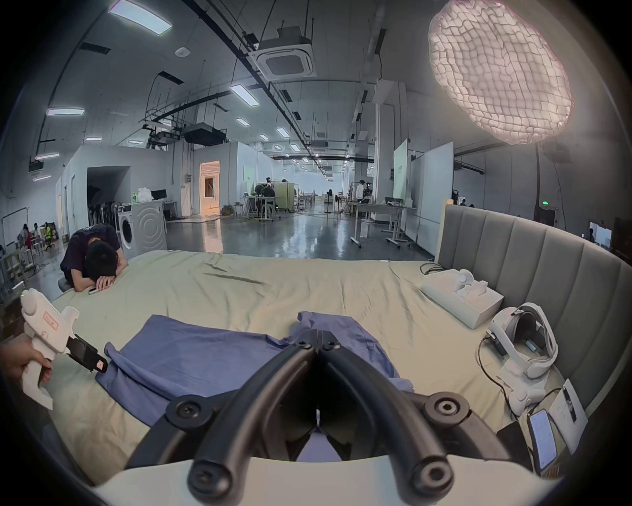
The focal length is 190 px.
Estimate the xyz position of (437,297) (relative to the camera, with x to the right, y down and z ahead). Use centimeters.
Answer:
(43.9, 15.8, 57.4)

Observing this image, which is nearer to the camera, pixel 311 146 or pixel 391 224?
pixel 391 224

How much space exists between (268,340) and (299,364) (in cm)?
39.6

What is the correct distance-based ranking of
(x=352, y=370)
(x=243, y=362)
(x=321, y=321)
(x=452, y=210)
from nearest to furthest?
1. (x=352, y=370)
2. (x=243, y=362)
3. (x=321, y=321)
4. (x=452, y=210)

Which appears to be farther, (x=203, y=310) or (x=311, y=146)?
(x=311, y=146)

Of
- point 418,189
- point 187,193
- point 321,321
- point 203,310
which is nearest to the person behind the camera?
point 321,321

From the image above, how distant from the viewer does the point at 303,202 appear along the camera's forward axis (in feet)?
22.53

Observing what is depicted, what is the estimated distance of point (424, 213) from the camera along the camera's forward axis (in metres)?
3.05

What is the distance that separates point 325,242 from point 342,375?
339.4cm

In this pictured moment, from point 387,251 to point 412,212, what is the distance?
135.8cm

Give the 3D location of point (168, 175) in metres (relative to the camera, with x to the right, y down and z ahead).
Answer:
(-5.953, -3.149, 5.596)

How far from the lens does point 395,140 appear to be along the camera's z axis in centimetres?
501.9

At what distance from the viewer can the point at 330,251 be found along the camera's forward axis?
2.94 m

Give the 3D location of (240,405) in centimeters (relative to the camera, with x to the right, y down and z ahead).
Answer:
(-2.5, 5.1, 4.6)

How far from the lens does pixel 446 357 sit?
1.115 ft

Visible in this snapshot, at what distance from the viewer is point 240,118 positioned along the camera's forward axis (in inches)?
228.16

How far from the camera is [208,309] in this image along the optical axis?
20.04 inches

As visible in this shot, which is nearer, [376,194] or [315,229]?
[315,229]

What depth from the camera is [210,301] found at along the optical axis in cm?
55.1

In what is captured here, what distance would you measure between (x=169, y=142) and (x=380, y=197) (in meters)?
8.29

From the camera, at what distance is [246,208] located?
254.33 inches

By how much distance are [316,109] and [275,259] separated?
7.49 metres

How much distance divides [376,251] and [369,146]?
5.81m
